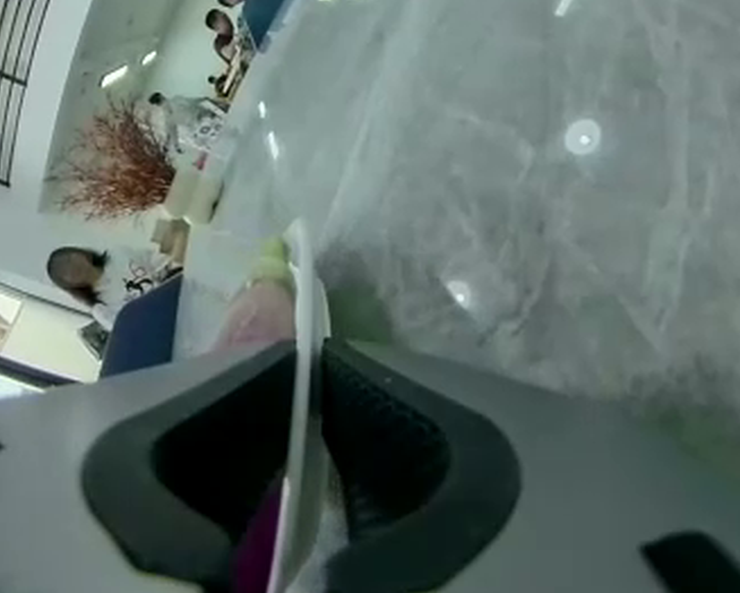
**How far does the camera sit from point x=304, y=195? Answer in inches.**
9.5 in.

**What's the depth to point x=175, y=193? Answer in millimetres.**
466 mm.

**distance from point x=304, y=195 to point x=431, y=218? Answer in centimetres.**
13.3 cm.

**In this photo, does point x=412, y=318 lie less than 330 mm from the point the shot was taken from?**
Yes.

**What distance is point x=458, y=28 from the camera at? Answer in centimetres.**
13.5 cm.

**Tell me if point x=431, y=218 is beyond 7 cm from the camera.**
Yes.

